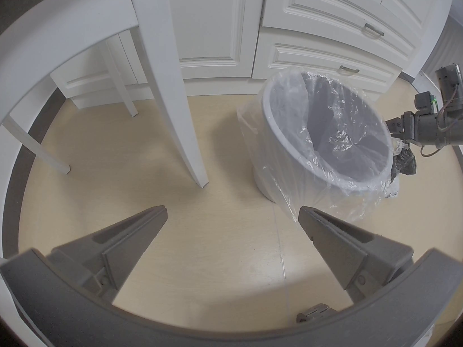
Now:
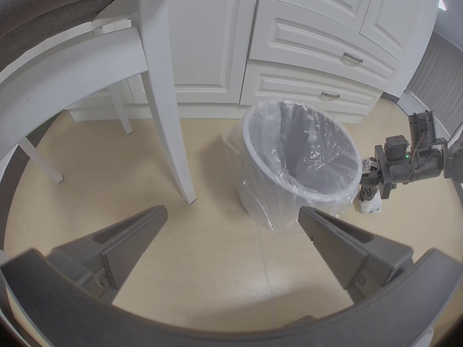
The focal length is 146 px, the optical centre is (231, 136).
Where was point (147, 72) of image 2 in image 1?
[137, 28]
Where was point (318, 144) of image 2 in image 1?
[344, 123]
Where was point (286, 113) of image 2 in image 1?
[309, 86]
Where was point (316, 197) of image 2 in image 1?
[351, 186]
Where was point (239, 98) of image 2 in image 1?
[252, 71]
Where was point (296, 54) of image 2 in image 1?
[314, 22]
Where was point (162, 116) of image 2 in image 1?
[163, 89]
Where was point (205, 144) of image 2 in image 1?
[215, 122]
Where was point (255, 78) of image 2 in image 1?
[269, 48]
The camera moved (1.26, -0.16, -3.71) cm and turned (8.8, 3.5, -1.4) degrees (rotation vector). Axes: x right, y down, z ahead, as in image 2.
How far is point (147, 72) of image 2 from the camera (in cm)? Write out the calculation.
In image 1: (137, 28)
Lens distortion: too large to triangulate
Depth by eye ≈ 11.3 cm
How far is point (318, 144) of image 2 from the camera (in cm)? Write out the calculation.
In image 1: (344, 123)
Lens distortion: too large to triangulate
Depth by eye ≈ 29.1 cm
